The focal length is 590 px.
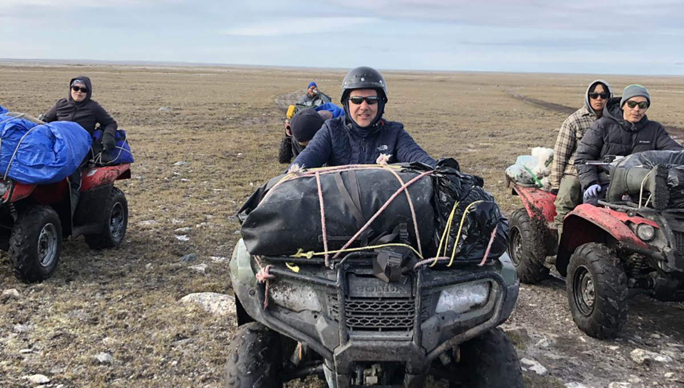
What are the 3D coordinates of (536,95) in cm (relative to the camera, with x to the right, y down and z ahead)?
(1823, -929, 5578)

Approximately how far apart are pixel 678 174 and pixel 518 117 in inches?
984

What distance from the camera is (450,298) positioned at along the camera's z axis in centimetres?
279

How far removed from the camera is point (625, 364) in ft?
14.1

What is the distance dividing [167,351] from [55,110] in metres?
4.13

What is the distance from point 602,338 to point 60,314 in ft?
14.3

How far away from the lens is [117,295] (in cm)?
533

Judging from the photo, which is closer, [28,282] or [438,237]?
[438,237]

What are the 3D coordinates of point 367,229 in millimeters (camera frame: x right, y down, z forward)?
(122, 171, 2848)

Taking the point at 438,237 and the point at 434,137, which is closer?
the point at 438,237

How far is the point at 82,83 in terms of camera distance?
7078 mm

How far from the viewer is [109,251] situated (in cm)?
669

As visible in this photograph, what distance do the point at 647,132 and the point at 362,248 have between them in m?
3.89

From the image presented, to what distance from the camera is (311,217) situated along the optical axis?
2.86 m

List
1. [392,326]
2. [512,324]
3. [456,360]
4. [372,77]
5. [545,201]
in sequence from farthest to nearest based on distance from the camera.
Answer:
[545,201] → [512,324] → [372,77] → [456,360] → [392,326]

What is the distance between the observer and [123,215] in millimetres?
7090

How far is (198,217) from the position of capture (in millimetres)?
8188

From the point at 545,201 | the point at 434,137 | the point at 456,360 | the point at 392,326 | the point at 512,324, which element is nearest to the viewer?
the point at 392,326

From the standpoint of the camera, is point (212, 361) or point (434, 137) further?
point (434, 137)

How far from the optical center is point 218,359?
416 cm

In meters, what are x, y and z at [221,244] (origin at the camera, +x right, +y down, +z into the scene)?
(-1.43, 0.60, 7.06)

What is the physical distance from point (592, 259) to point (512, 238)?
190 centimetres

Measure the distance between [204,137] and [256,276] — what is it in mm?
15014
